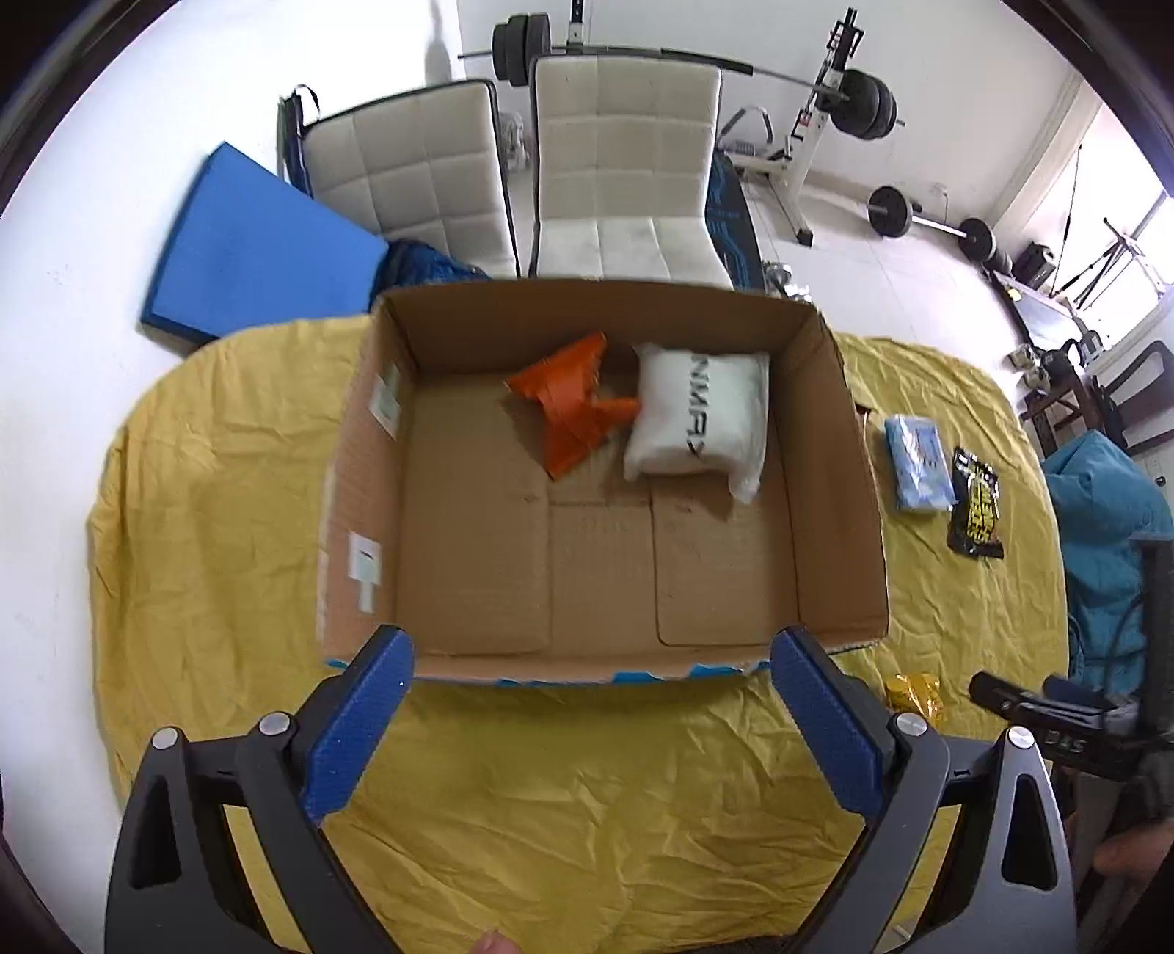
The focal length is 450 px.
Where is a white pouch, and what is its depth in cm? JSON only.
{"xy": [698, 426], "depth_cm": 29.2}
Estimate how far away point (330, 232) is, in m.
0.55
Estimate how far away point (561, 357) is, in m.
0.32
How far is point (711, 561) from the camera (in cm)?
32.4
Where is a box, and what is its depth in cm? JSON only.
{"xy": [844, 470], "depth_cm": 26.7}
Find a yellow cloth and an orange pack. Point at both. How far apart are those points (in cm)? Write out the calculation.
Yellow cloth: pixel (221, 514), depth ≈ 31.8 cm
Orange pack: pixel (580, 412), depth ≈ 30.1 cm
Gap in the image plane ≈ 34.4 cm
Depth gap = 31.8 - 30.1 = 1.7 cm
Straight-line distance = √(gap in the image plane² + depth gap²) = √(34.4² + 1.7²) = 34.4 cm
